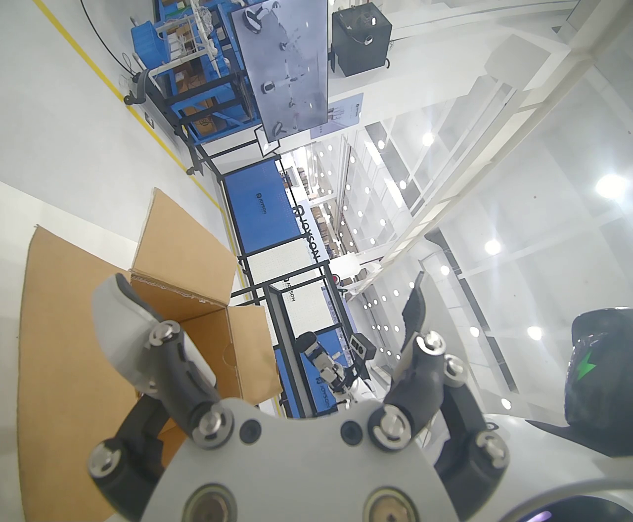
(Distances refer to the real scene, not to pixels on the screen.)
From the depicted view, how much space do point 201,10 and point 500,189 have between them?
5.138 meters

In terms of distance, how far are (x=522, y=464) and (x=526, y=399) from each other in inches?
235.90

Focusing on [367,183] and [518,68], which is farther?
[367,183]

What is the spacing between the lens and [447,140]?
14.050 feet

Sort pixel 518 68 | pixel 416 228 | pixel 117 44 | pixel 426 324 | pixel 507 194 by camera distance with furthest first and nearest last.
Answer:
1. pixel 416 228
2. pixel 507 194
3. pixel 518 68
4. pixel 117 44
5. pixel 426 324

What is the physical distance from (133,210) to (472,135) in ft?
16.963

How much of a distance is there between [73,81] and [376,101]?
364.9 centimetres

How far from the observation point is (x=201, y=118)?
2550 millimetres

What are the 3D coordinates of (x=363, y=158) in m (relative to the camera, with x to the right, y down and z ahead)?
(1.428, -2.477, 5.467)

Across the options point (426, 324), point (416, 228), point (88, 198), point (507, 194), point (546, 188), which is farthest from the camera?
point (416, 228)

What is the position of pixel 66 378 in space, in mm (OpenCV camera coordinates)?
(-177, 85, 163)

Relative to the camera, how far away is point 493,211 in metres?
4.256

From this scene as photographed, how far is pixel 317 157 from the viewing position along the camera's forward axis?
17.752ft

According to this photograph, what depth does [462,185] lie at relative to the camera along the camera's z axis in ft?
14.720

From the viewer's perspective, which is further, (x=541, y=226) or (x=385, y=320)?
(x=385, y=320)

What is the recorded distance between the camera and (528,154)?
3712 millimetres

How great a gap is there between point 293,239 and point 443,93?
3482 millimetres

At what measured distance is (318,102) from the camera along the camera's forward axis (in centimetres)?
259.1

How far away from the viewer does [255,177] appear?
3707 mm

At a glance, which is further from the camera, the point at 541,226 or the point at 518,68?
the point at 541,226

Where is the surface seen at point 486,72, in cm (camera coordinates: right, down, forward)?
(287.6, -300.7, 340.1)

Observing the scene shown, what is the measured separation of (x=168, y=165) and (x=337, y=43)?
2625 millimetres

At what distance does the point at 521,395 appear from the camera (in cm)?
422.2
